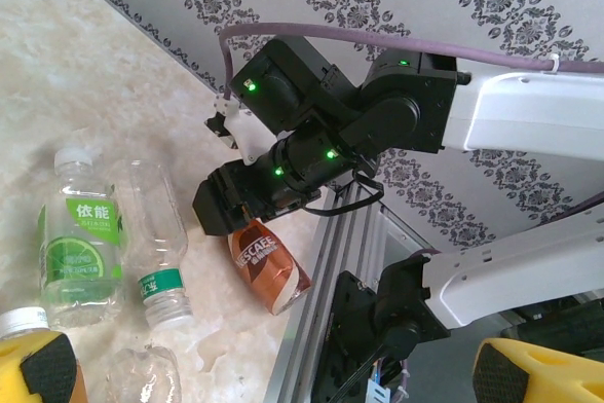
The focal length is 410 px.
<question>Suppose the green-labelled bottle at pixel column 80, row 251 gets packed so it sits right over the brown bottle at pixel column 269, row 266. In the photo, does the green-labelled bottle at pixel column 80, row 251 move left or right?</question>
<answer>right</answer>
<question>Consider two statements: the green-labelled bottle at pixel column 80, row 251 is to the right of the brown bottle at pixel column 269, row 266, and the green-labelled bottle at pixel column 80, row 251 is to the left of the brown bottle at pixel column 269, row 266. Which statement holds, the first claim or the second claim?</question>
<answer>the second claim</answer>
